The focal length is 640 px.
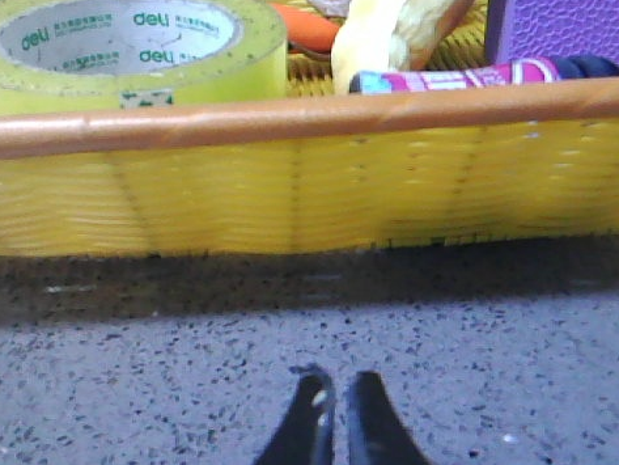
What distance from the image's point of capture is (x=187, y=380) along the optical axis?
172 mm

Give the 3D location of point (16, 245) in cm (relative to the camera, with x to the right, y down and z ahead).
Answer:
(-8.4, 0.4, 18.8)

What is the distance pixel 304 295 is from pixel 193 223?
4.2 centimetres

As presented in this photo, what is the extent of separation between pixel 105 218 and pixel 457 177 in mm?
95

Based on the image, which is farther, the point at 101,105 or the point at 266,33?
the point at 266,33

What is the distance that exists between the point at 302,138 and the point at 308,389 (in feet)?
0.209

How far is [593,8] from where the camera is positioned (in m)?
0.264

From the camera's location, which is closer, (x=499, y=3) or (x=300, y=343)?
(x=300, y=343)

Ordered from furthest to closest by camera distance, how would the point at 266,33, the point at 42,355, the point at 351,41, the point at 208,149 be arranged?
1. the point at 351,41
2. the point at 266,33
3. the point at 42,355
4. the point at 208,149

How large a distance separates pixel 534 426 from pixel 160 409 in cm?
9.5

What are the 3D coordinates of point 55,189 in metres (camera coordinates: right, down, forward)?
(-0.062, -0.011, 0.161)

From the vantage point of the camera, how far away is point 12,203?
0.167 m

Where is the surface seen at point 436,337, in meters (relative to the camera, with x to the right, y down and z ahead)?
(0.037, 0.030, 0.184)

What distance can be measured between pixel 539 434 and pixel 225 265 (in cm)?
10.8

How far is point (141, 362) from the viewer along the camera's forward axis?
0.177 meters

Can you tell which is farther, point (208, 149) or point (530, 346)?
point (530, 346)

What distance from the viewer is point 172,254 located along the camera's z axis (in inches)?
7.80

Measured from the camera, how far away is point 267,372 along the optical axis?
174mm

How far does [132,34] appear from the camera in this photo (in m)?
0.263

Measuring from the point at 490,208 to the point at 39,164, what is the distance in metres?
0.119

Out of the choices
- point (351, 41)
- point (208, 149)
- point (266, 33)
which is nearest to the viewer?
point (208, 149)

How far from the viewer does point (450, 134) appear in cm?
14.9

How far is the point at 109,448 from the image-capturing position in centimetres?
15.6
